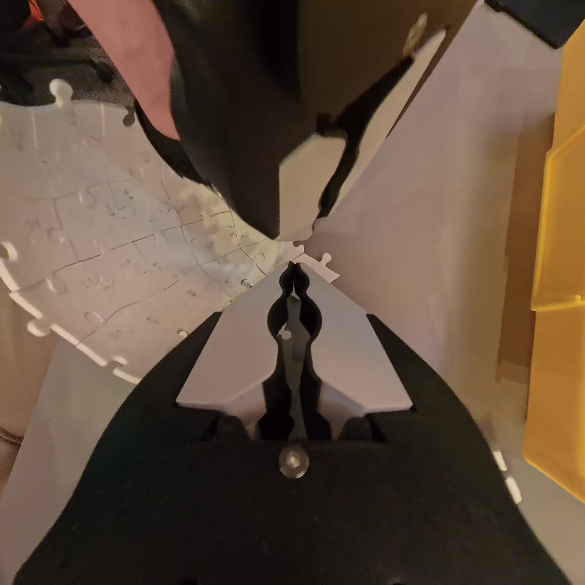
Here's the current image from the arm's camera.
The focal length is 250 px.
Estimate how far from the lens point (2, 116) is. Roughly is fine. 8 cm
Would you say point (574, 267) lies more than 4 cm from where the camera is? Yes
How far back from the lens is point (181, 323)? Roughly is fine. 13 cm
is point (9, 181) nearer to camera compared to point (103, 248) Yes
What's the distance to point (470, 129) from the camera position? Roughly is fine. 16 cm
